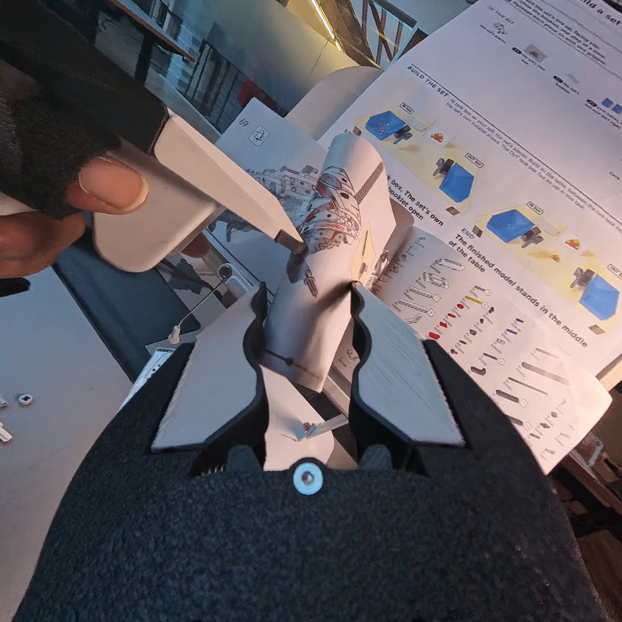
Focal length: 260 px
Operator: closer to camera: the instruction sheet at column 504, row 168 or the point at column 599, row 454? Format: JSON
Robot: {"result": "instruction sheet at column 504, row 168"}
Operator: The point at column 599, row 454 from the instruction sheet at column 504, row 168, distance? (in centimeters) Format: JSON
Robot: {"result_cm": 173.0}
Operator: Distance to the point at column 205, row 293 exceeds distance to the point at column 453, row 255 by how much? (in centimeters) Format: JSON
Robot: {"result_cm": 23.1}
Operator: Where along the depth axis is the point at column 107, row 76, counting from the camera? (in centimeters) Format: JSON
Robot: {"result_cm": 7.1}
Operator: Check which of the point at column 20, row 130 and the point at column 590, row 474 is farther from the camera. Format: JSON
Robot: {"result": "point at column 590, row 474"}
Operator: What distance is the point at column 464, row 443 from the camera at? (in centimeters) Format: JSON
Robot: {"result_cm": 6.2}
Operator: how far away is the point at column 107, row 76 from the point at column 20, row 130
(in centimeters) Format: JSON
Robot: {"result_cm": 2.9}
